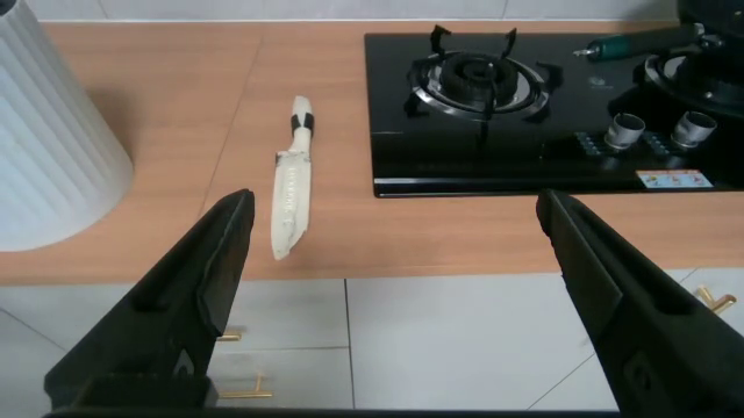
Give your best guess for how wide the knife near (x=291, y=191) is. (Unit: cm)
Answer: 3.8 cm
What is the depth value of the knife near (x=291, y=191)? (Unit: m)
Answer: 0.389 m
